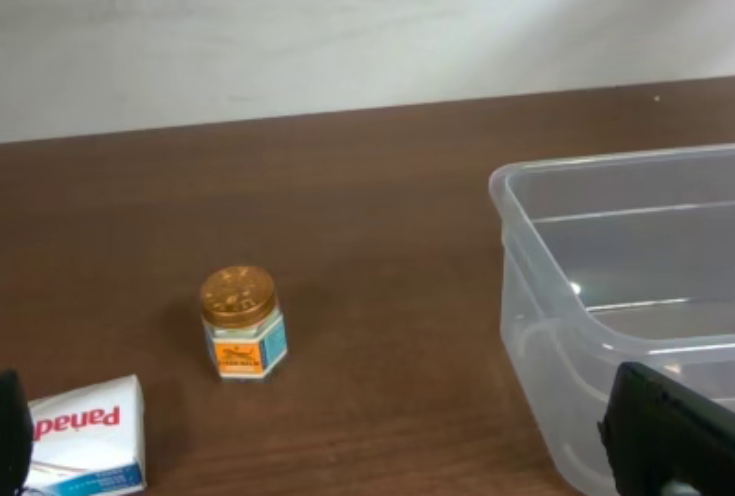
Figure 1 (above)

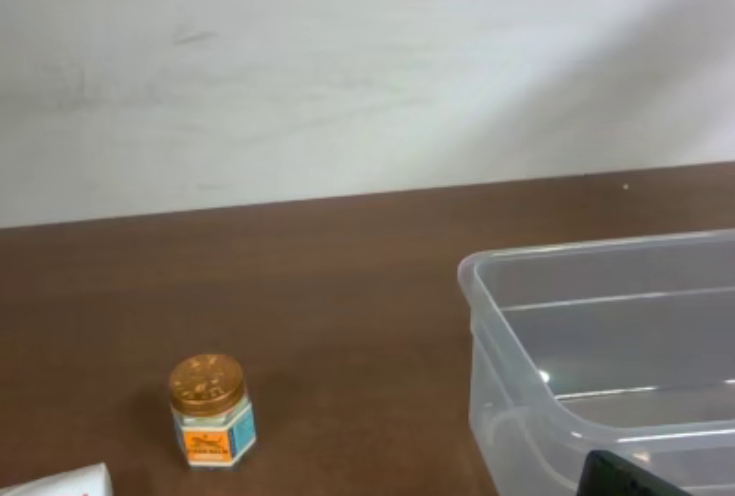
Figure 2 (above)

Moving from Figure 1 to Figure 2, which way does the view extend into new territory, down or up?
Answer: up
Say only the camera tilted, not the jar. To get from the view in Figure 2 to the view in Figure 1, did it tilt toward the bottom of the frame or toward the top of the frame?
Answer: toward the bottom of the frame
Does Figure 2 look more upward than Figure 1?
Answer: yes
